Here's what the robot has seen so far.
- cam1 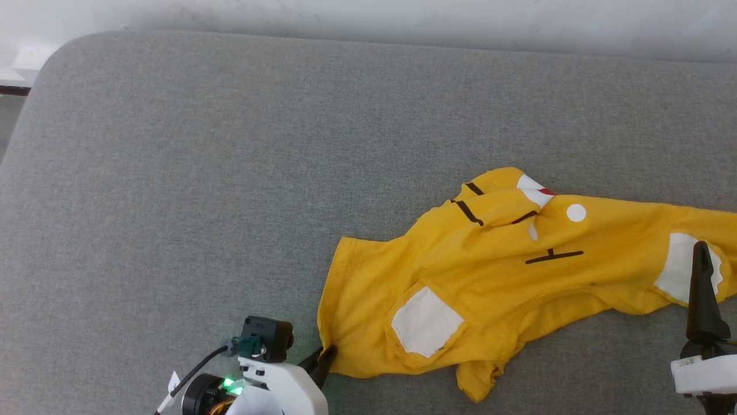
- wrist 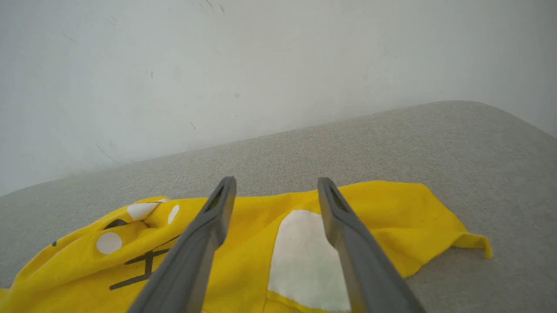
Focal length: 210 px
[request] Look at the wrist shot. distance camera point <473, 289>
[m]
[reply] 0.136 metres.
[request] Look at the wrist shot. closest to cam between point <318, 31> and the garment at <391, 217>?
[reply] The garment at <391, 217>.
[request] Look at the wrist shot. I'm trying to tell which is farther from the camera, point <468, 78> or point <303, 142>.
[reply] Point <468, 78>.
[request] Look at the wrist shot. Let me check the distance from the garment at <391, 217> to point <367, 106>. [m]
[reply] 0.352 metres.
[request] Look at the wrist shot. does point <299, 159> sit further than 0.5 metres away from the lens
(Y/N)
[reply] N.
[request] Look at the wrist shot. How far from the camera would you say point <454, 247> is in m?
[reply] 0.159 metres.
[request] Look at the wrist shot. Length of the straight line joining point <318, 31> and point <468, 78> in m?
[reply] 0.327 metres.
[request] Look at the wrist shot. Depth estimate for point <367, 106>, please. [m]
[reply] 0.468 metres.
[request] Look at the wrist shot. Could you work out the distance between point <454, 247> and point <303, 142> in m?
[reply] 0.210 metres.
